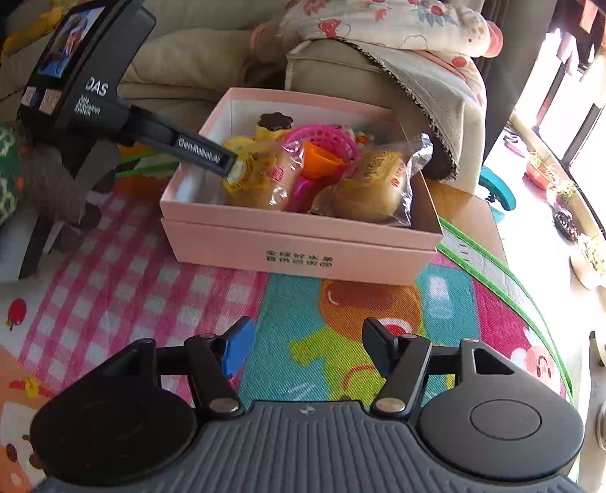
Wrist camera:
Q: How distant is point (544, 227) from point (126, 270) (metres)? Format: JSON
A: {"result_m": 1.894}
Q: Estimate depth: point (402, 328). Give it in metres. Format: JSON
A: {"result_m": 0.207}
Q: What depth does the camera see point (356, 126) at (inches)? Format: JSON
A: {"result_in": 12.1}
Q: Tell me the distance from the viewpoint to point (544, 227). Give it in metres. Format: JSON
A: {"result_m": 1.242}
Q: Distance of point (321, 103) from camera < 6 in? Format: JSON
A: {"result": false}
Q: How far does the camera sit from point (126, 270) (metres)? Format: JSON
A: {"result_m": 0.200}
